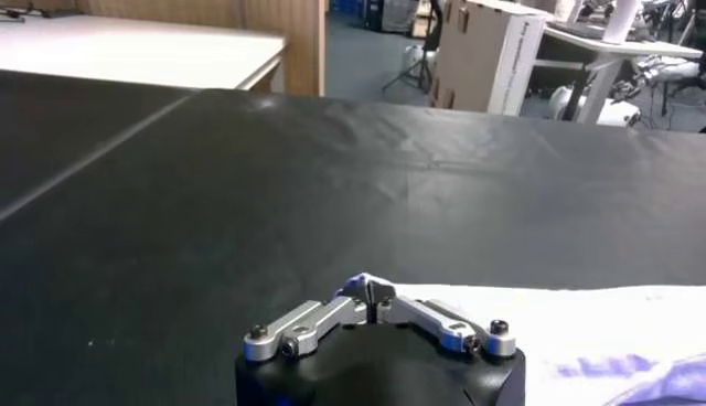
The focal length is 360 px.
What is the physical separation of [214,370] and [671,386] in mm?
252

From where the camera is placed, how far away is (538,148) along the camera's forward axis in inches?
18.64

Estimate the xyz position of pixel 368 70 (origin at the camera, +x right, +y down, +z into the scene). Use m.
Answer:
(0.168, -1.462, 3.954)

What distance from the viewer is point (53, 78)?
585 millimetres

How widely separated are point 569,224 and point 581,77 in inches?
87.62

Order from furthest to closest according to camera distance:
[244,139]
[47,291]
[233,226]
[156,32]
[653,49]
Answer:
[653,49] > [156,32] > [244,139] > [233,226] > [47,291]

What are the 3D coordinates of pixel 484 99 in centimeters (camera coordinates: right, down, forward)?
(43.8, -34.7, 120.4)

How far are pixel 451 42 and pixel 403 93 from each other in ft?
6.162

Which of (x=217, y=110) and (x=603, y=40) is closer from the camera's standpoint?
(x=217, y=110)

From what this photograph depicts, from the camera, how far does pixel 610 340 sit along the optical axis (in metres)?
0.224

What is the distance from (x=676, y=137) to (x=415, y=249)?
1.694 ft

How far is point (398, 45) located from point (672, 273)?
5268mm

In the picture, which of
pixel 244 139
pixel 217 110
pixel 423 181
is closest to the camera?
pixel 423 181

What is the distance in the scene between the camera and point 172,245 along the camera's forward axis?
0.280 meters

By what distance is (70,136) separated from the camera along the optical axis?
0.422 metres

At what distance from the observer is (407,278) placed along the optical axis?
0.267 meters

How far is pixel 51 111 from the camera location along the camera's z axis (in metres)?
0.475

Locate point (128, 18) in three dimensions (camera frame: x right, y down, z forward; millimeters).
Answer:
(-780, -643, 1244)

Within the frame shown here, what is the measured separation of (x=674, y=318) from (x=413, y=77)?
3777 millimetres

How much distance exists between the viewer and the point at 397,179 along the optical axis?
38.7 cm

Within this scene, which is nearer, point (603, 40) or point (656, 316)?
point (656, 316)

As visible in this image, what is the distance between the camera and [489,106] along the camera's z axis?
1.180 meters

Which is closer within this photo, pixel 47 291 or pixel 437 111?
pixel 47 291
